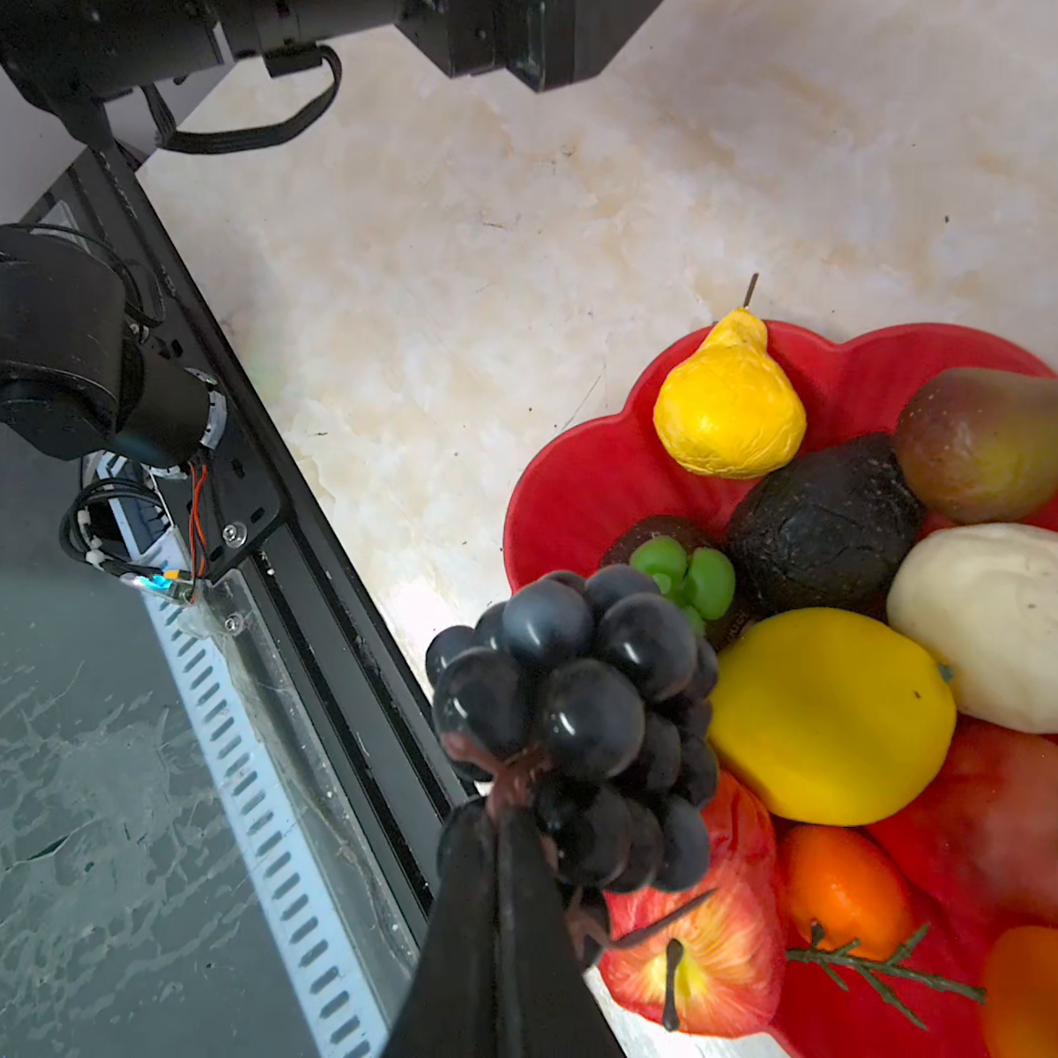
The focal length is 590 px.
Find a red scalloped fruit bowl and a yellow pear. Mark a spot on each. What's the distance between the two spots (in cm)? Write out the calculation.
Red scalloped fruit bowl: pixel (576, 476), depth ≈ 26.7 cm
Yellow pear: pixel (726, 411), depth ≈ 22.0 cm
Gap across the image ≈ 5.3 cm
Depth gap = 26.7 − 22.0 = 4.7 cm
Total distance = √(gap across the image² + depth gap²) = √(5.3² + 4.7²) = 7.1 cm
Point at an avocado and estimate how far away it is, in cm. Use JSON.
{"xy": [818, 531], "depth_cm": 21.7}
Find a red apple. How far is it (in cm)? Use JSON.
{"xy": [698, 943], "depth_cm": 17.2}
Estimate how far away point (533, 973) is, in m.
0.06
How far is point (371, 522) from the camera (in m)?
0.35
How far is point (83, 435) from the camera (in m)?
0.31
